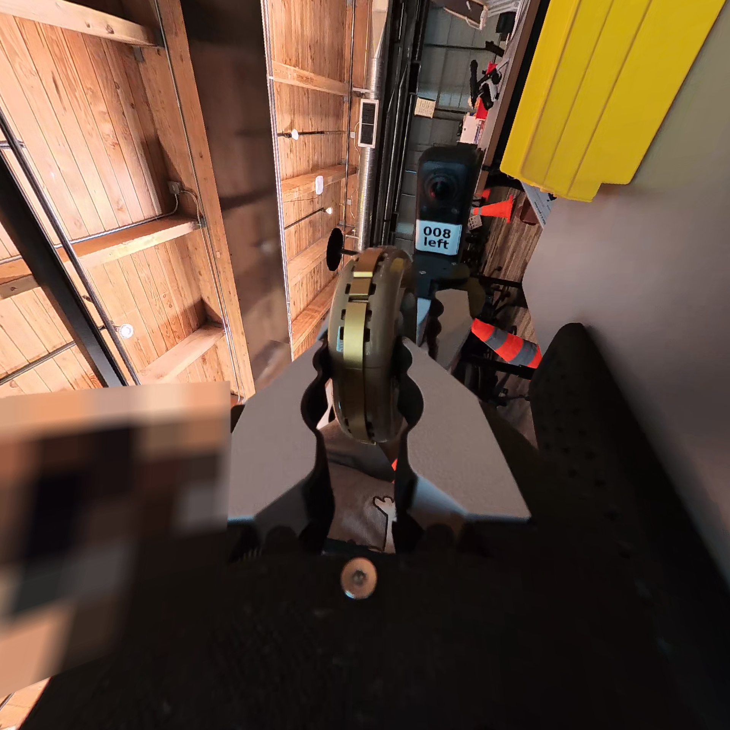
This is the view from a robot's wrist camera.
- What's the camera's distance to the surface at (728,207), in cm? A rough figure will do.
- Roughly 18 cm.
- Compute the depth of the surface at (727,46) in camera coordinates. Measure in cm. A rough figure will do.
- 21 cm.
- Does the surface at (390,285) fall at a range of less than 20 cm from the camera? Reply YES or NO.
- YES
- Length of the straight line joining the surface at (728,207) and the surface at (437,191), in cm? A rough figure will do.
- Roughly 17 cm.
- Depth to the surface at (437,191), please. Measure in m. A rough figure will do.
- Roughly 0.24 m.
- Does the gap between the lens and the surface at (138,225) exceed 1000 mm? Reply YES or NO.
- YES
